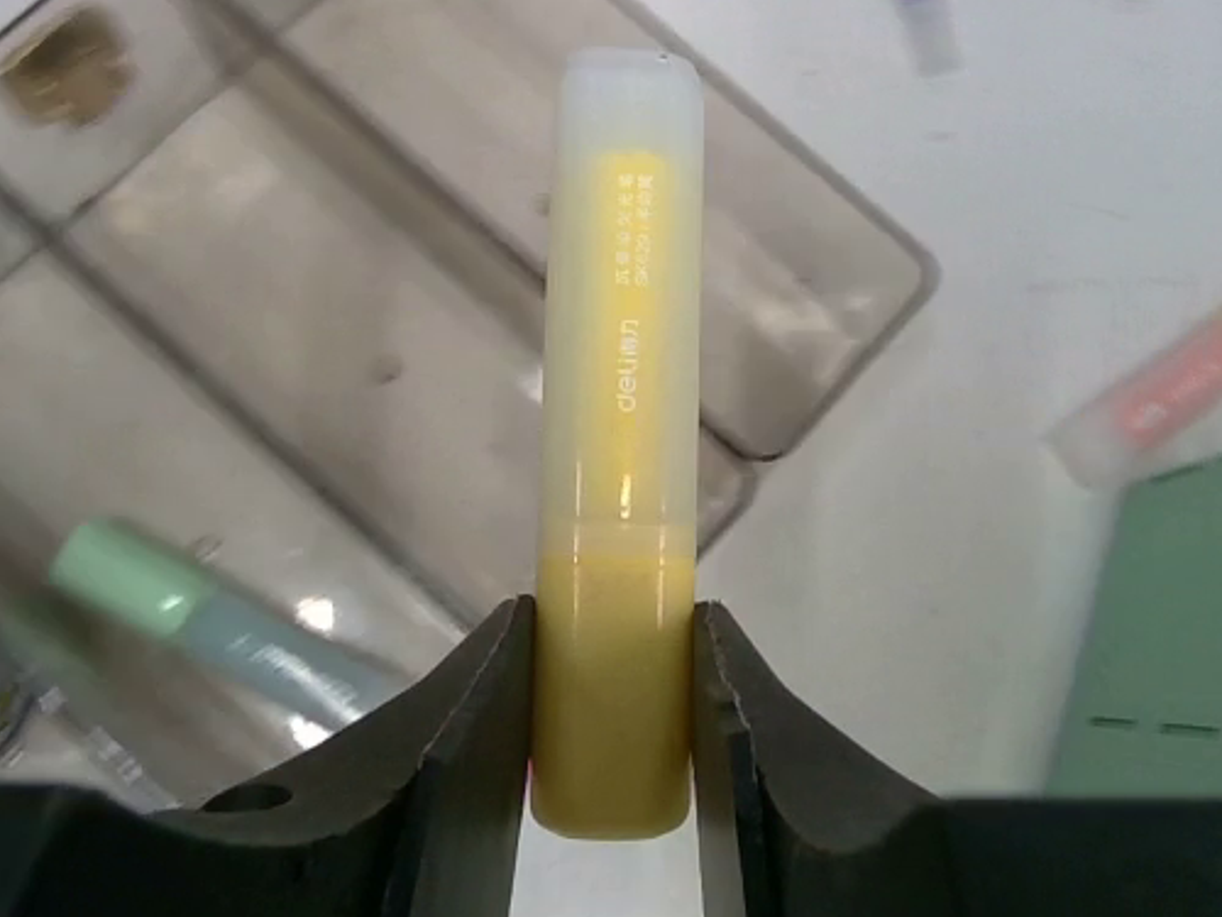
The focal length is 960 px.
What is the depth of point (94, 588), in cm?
27.3
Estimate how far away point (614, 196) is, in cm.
13.9
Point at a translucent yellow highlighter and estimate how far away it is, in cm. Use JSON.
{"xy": [619, 402], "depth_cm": 13.6}
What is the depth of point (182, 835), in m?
0.041
